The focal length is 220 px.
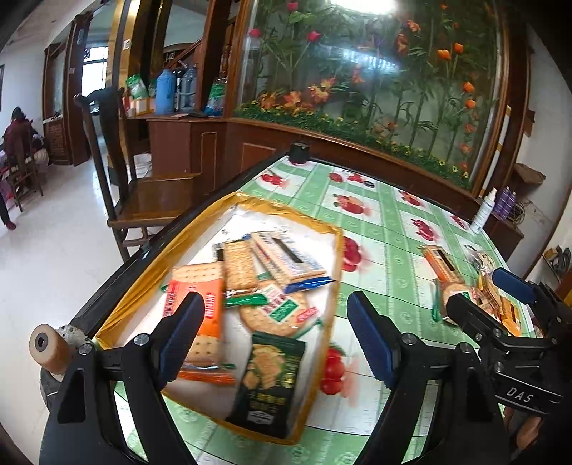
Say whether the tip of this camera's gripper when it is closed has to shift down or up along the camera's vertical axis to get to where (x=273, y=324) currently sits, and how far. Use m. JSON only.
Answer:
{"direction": "down", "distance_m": 0.052}

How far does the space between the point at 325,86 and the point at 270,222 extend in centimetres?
115.1

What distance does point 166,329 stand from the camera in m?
0.076

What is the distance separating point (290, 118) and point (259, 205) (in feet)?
3.646

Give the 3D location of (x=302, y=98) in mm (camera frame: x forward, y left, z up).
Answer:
(1135, -169, 813)

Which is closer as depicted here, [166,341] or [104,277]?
[166,341]

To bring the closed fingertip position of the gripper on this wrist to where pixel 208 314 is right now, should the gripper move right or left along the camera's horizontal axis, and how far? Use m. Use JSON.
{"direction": "left", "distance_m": 0.053}

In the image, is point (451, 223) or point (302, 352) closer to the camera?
point (302, 352)

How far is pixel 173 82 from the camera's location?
1185mm

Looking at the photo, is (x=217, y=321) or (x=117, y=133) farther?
(x=117, y=133)

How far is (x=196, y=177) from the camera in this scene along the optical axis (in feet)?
3.512

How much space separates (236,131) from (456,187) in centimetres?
151.5

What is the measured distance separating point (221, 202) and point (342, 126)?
1186 millimetres

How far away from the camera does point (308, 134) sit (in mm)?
1198

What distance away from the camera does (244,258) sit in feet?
0.821

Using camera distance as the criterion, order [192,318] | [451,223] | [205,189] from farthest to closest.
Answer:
[205,189] > [451,223] > [192,318]

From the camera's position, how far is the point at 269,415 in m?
0.132

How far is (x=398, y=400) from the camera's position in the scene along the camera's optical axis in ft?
0.142

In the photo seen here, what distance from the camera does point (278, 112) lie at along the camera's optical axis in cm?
121.9

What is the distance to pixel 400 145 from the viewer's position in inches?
44.21

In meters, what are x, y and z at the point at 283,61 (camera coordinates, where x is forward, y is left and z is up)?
(1.045, -0.055, 1.063)

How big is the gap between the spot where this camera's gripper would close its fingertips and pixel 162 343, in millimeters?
76

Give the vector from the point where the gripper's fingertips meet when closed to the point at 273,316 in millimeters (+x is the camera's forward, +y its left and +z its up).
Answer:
(76, 1, -45)

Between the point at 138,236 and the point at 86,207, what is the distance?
1.241m

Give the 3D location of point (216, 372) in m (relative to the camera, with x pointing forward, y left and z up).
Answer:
(0.138, 0.044, -0.103)

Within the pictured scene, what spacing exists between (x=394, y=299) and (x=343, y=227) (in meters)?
0.169

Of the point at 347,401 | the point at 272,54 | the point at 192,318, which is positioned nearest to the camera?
the point at 192,318
